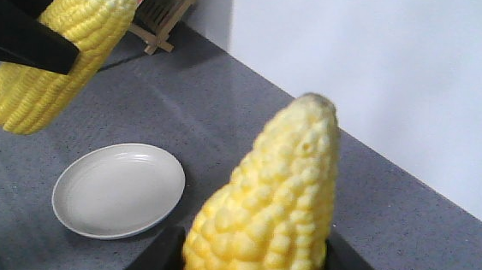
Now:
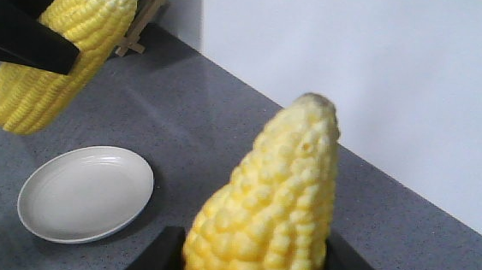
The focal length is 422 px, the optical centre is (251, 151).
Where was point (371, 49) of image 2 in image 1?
[407, 51]
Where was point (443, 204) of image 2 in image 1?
[477, 211]
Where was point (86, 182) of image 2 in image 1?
[117, 178]
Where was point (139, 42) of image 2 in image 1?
[167, 40]
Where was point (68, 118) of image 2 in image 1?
[98, 115]
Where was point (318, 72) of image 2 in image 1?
[351, 74]
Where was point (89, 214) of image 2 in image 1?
[121, 210]
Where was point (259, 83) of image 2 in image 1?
[288, 84]
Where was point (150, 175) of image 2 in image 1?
[181, 174]
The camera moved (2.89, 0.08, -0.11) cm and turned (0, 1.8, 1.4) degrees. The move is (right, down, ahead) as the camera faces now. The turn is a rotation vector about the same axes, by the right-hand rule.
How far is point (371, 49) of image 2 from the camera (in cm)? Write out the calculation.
In image 1: (407, 51)
Lens distortion: small
Without the rotation = (407, 51) rotated by (0, -1.8, -1.4) degrees = (390, 49)
Parallax in x = 390 - 371 = 19 px
Pixels from centre = 390 - 251 = 139 px
Depth = (focal length * move right - pixels from centre * move ahead) / parallax = (422 * 2.89 - 139 * (-0.11)) / 19 = (1219.58 - (-15.29)) / 19 = 1234.87 / 19 = 65.0 cm
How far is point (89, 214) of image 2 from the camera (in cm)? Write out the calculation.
In image 1: (121, 210)
Lens distortion: small
Without the rotation = (121, 210) rotated by (0, -1.8, -1.4) degrees = (108, 214)
Parallax in x = 108 - 89 = 19 px
Pixels from centre = 108 - 251 = -143 px
Depth = (focal length * move right - pixels from centre * move ahead) / parallax = (422 * 2.89 - (-143) * (-0.11)) / 19 = (1219.58 - 15.73) / 19 = 1203.85 / 19 = 63.4 cm
